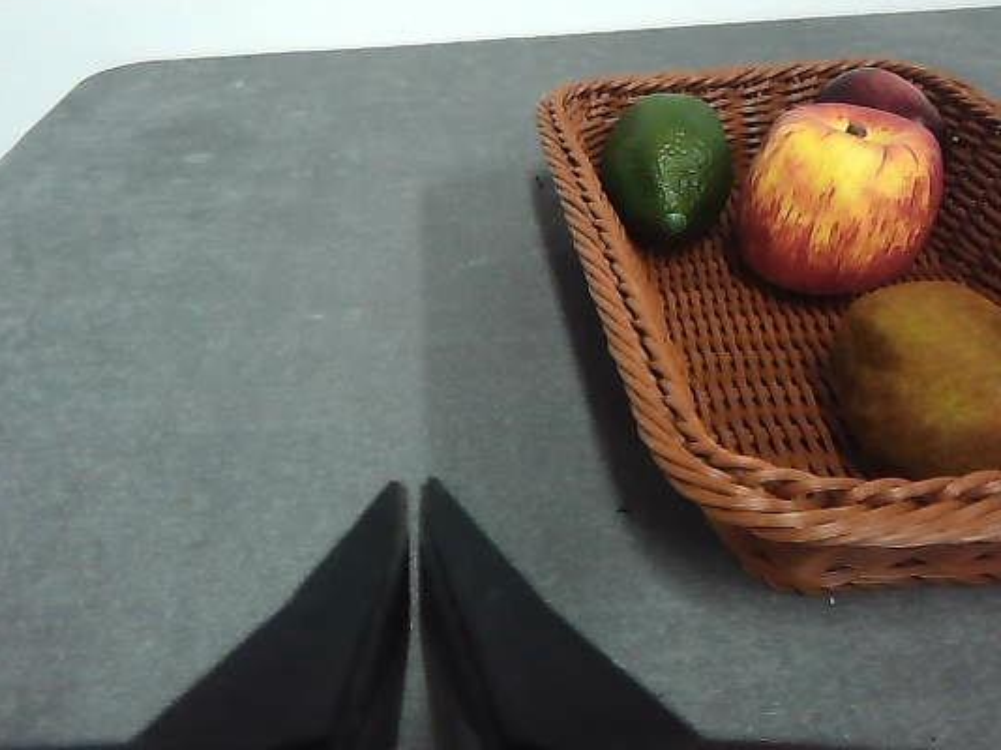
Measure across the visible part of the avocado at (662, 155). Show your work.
Real size: about 6.8 cm
Edges: (635, 103), (704, 233)
Size in pixels = sqrt((704 - 635)^2 + (233 - 103)^2) = 147 px
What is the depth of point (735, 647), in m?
0.229
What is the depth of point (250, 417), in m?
0.320
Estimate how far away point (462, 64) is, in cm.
65.7
